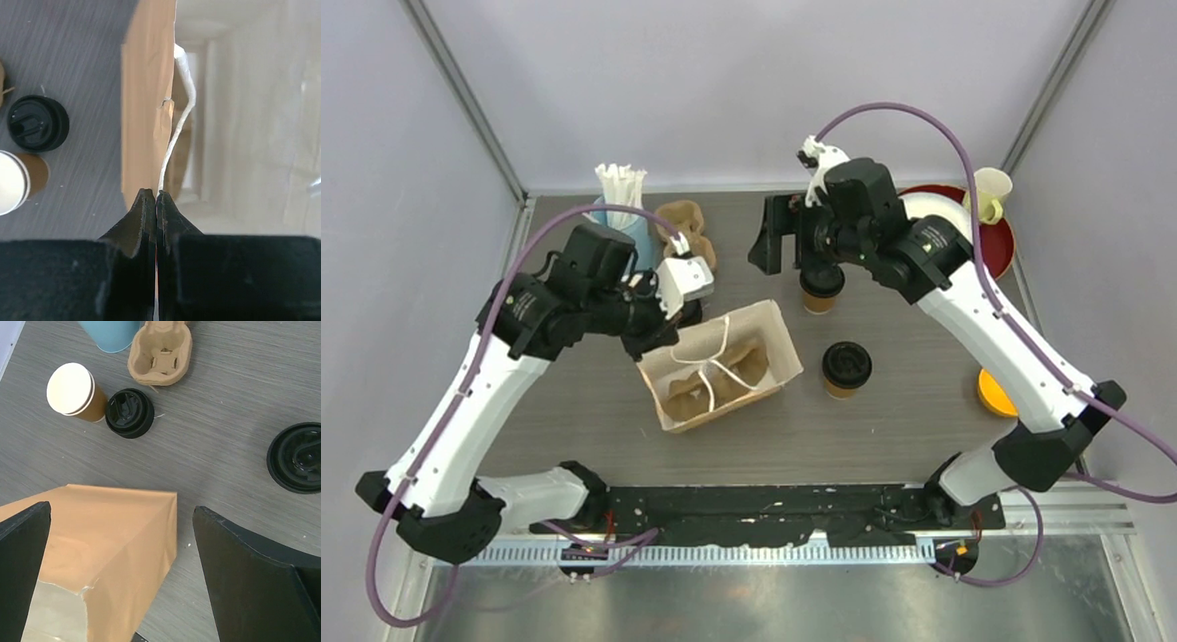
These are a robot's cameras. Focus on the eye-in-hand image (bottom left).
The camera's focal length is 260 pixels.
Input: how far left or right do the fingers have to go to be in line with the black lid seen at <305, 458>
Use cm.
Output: Best guess: 21.8 cm right.
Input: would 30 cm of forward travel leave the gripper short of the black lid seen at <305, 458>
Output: no
